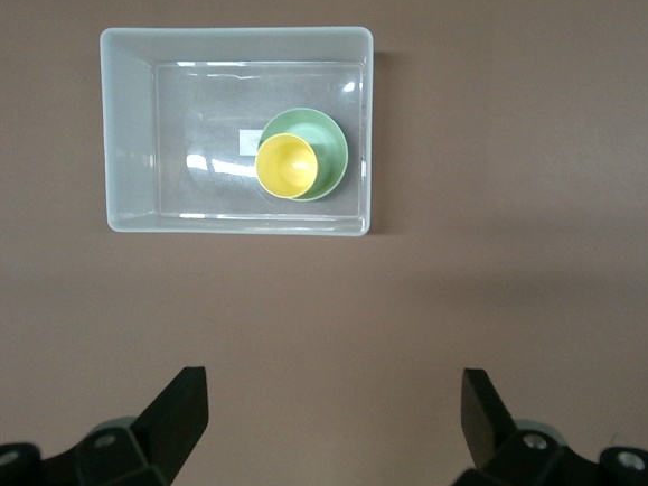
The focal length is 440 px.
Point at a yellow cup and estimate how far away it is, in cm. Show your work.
Position in the image: (287, 164)
Opposite edges: (286, 133), (286, 197)
Size in the image = 197 − 133 = 64 px
True size ≈ 7.8 cm
Distance = focal length × true size / size in the image = 440 × 7.8 / 64 = 53.6 cm
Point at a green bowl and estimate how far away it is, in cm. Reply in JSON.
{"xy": [309, 124], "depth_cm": 57.0}
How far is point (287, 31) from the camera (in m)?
0.50
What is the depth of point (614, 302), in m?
0.61
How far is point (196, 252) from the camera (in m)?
0.63
